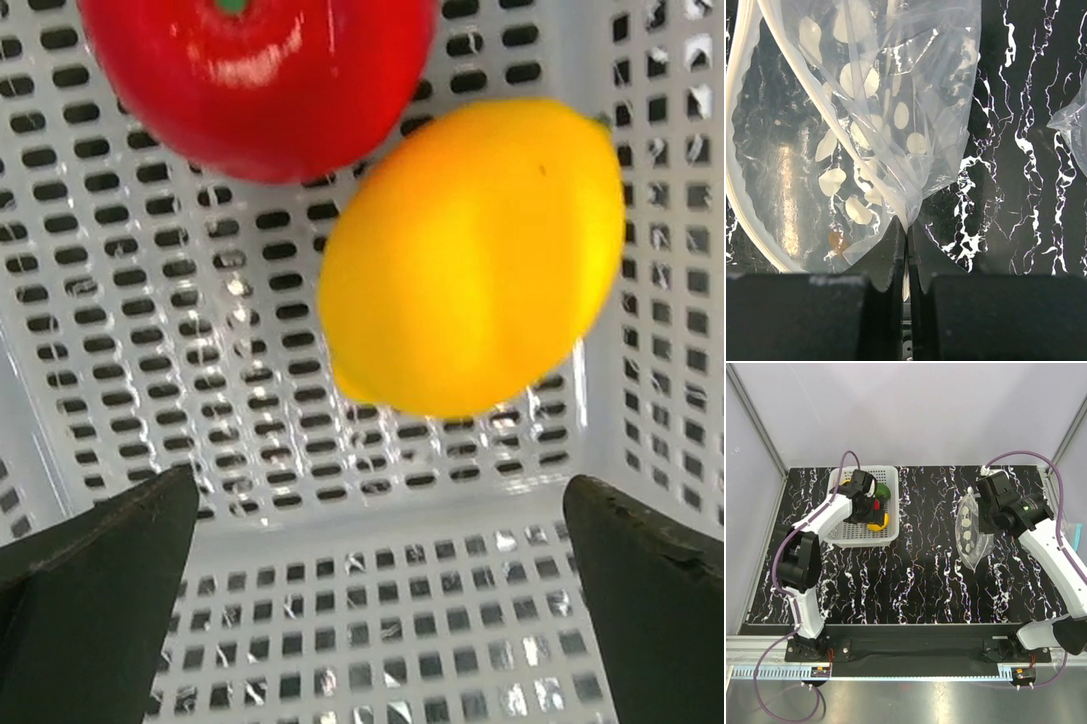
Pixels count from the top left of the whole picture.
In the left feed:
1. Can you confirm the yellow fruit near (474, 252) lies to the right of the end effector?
Yes
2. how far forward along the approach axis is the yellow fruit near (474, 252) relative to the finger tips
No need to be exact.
Approx. 3 centimeters.
